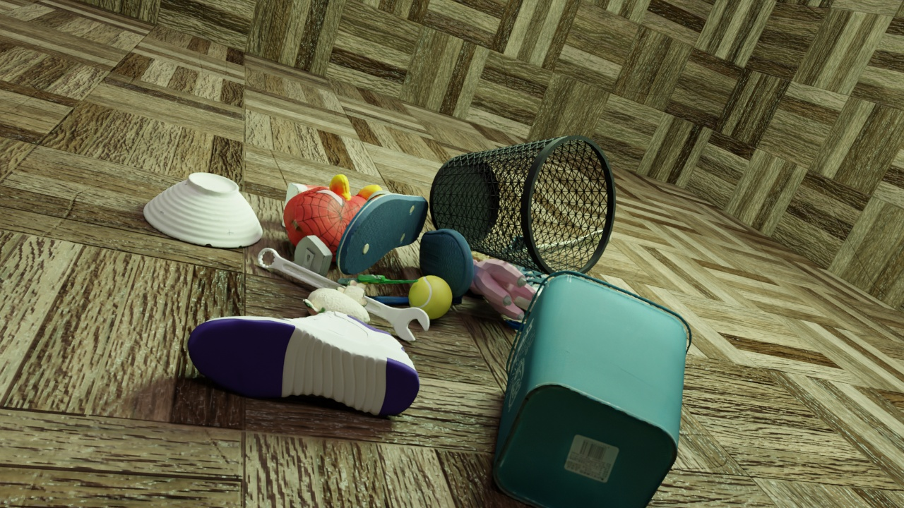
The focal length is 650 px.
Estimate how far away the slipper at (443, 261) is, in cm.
105.7
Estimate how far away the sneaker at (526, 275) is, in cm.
120.2
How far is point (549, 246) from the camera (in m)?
1.117
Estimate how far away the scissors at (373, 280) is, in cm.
95.5
